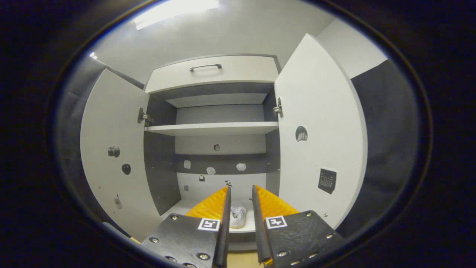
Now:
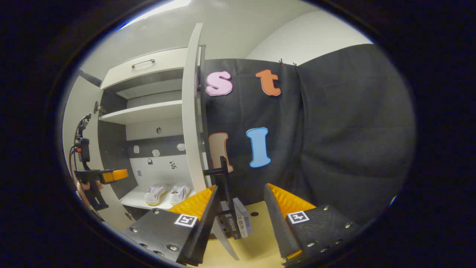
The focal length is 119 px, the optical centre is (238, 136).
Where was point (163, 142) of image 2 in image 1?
[220, 160]
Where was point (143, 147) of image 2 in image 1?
[195, 163]
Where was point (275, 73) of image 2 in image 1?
hidden
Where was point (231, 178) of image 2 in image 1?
hidden
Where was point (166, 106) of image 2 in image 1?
[245, 127]
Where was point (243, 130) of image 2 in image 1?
hidden
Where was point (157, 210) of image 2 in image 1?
on the gripper
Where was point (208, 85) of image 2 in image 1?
hidden
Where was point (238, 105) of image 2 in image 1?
hidden
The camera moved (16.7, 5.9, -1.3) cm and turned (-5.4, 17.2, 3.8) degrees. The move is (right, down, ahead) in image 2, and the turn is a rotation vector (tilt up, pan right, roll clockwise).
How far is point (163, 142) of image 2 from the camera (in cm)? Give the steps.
In image 1: (220, 160)
Lens distortion: too large to triangulate
Estimated depth: about 58.1 cm
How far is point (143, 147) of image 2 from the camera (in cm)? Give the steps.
In image 1: (195, 163)
Lens distortion: too large to triangulate
Estimated depth: about 53.7 cm
